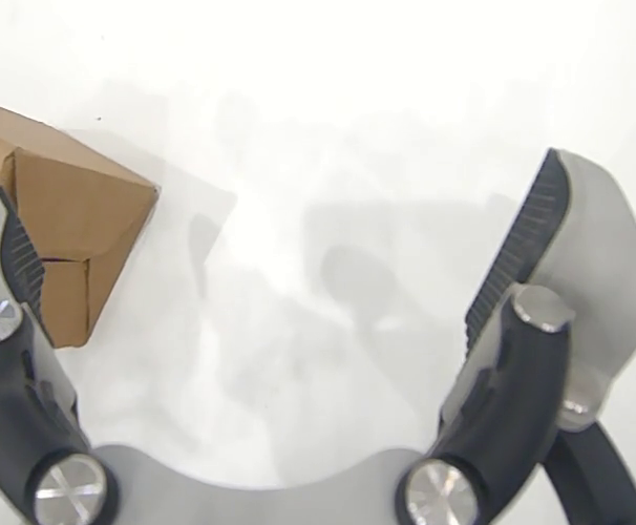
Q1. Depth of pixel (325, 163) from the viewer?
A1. 0.209 m

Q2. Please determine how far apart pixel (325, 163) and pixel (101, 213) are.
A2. 0.094 m

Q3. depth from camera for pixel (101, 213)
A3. 0.192 m

